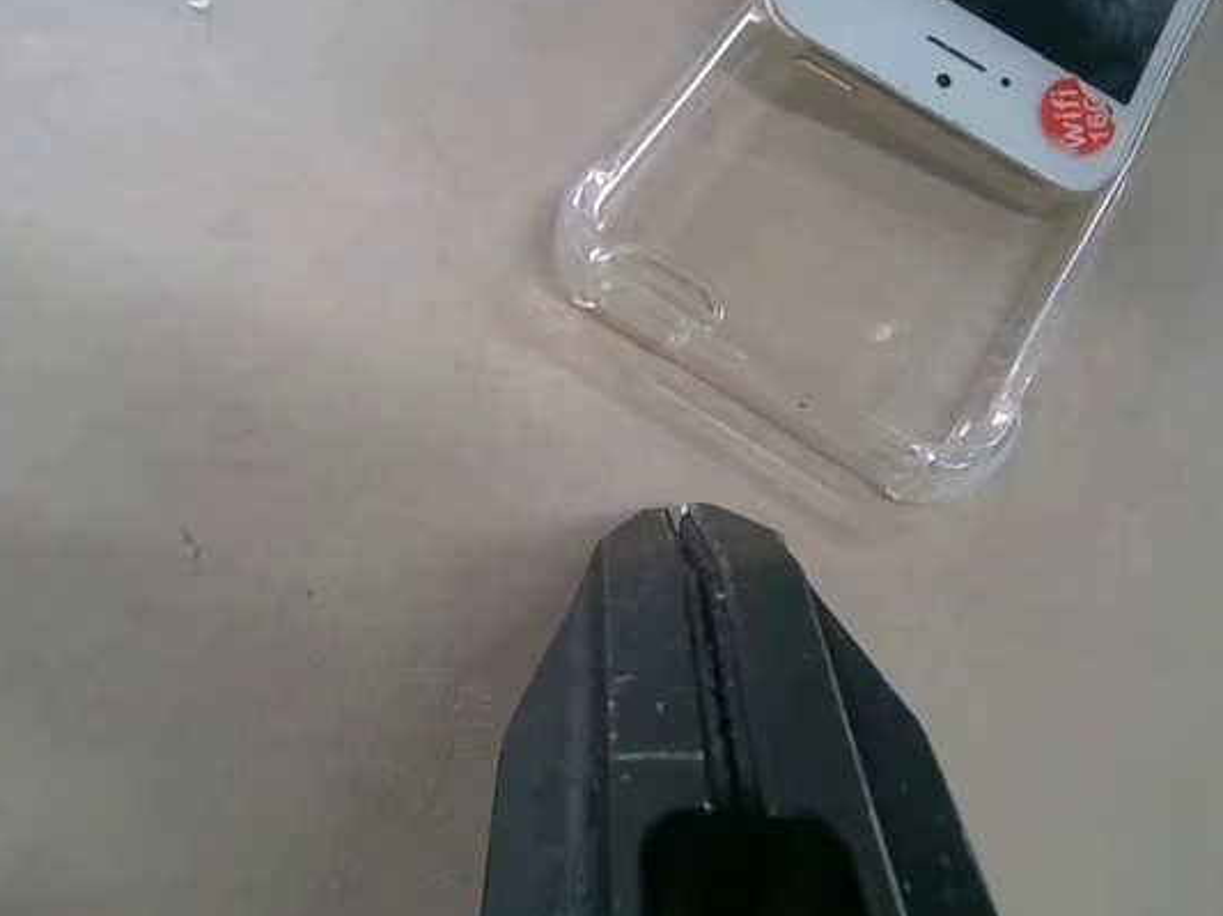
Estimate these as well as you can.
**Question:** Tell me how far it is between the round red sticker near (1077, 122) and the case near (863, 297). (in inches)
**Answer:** About 1.5 in

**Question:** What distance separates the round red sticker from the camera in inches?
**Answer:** About 4.7 in

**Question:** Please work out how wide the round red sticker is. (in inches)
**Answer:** About 0.4 in

